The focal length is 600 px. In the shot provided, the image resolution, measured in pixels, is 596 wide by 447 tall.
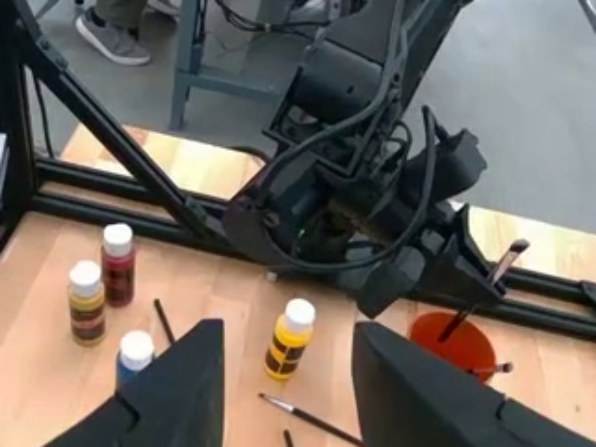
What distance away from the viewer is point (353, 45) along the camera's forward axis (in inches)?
17.62

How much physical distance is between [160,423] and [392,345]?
4.1cm

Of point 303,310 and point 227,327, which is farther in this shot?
point 227,327

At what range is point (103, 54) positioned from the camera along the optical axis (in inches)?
93.83

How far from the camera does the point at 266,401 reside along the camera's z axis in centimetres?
58.6

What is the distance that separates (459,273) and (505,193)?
196.1 cm

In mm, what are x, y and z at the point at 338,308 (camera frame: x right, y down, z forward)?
(44, 97, 686)

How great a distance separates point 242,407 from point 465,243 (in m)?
0.259

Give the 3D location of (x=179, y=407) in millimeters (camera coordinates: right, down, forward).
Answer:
(-14, 22, 70)

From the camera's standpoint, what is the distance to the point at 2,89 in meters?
0.568

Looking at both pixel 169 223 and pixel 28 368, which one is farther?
pixel 169 223

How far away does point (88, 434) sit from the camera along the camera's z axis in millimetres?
62

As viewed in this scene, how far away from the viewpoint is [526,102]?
284.9cm

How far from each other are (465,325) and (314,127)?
248mm

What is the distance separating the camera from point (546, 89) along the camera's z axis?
9.730 ft

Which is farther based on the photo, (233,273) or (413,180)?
(233,273)

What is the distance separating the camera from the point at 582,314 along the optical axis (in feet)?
2.476

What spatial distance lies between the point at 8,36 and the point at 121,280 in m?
0.253

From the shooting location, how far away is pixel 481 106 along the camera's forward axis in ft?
9.020

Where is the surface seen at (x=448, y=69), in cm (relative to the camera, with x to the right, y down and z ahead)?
(68.7, -71.4, 290.6)

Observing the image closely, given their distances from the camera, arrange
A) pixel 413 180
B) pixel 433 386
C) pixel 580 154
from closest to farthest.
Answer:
pixel 433 386 → pixel 413 180 → pixel 580 154

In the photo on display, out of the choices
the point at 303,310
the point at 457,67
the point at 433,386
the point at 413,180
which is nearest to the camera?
the point at 433,386

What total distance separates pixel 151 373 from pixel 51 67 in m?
0.547
